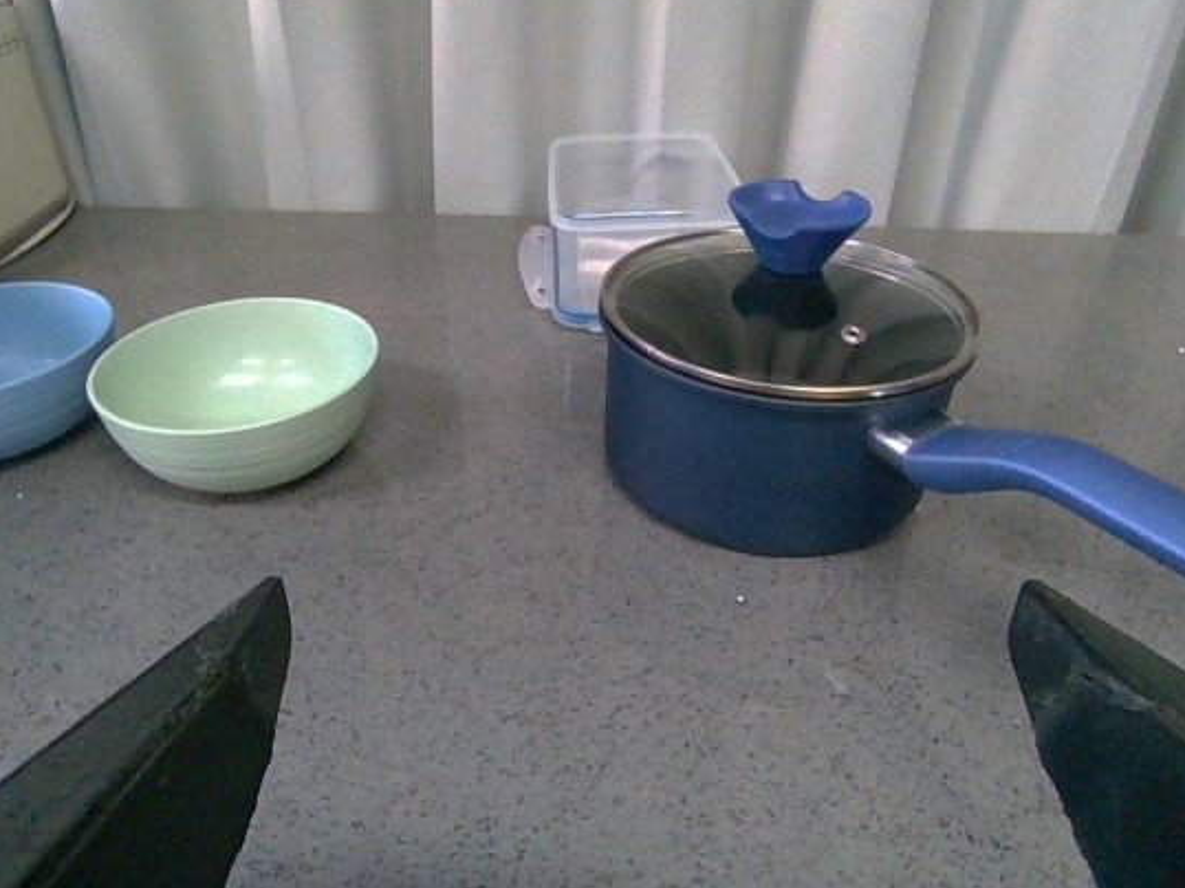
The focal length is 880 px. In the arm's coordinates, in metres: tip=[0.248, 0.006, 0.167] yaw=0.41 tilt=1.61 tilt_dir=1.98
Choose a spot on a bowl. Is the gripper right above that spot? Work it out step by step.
Bowl: pixel (234, 395)
Where the gripper would land: below the picture
Offset right in the picture ≈ -0.193 m
Offset up in the picture ≈ 0.350 m
Picture right, in the arm's axes = (cos(yaw), sin(yaw)) = (cos(0.41), sin(0.41)) = (0.917, 0.399)
Picture up, in the arm's axes = (-sin(yaw), cos(yaw)) = (-0.399, 0.917)
Move = offset right * picture right + offset up * picture up = -0.193 * (0.917, 0.399) + 0.350 * (-0.399, 0.917) = (-0.317, 0.244) m
Goal = tip + move = (0.248, 0.006) + (-0.317, 0.244) = (-0.069, 0.250) m
Distance to move = sqrt((-0.317)^2 + 0.244^2) = 0.400 m
Lined up (within 0.02 m)? 0.400 >= 0.02, so no
